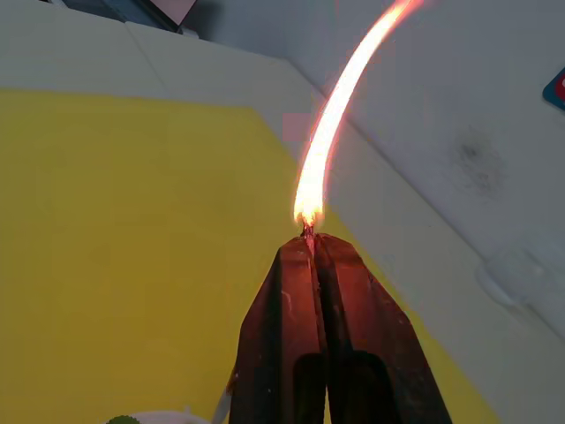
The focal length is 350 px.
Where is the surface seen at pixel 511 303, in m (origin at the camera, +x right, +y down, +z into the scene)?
(0.317, 0.134, 0.478)

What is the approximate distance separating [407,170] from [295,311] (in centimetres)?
65.1

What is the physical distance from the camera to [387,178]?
1.945ft

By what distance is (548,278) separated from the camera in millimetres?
469

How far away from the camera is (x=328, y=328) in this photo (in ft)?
0.221

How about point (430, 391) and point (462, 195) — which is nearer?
point (430, 391)

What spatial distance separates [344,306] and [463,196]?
1.992ft

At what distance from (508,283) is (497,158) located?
8.17 inches

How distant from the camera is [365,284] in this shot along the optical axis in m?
0.073

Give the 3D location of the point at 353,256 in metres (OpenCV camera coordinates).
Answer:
(0.016, 0.011, 0.081)

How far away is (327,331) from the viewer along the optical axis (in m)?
0.068

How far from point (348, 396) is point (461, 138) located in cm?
62.8

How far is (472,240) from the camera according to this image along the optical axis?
58.5 centimetres

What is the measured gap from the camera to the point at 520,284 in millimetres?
467

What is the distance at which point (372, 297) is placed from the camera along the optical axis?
0.070m

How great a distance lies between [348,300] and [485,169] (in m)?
0.601

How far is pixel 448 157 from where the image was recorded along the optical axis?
0.612 meters

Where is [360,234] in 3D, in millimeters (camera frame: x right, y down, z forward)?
(93, 32, 426)

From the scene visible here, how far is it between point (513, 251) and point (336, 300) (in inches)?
20.25
